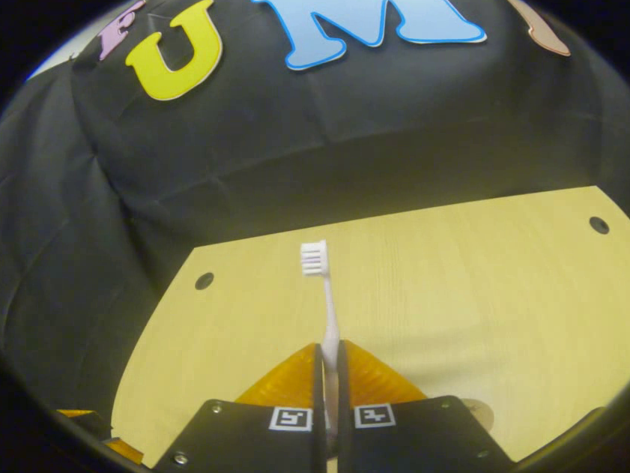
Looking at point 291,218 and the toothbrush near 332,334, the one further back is point 291,218.
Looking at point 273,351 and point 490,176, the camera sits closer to point 273,351.
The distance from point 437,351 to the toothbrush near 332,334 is 8 inches.
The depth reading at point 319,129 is 18 inches.
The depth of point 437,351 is 10 inches.
